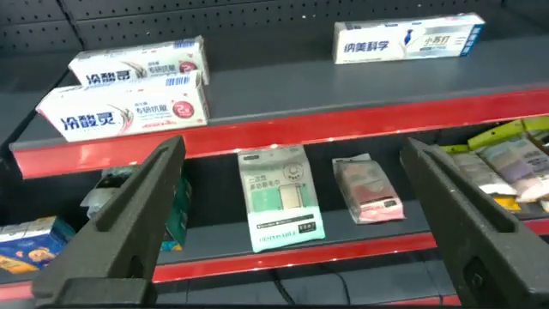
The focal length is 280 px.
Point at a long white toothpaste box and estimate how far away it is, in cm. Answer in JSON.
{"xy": [388, 39], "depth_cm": 43.3}
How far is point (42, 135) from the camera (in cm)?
40.1
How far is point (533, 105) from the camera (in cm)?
38.9
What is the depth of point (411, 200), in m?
0.759
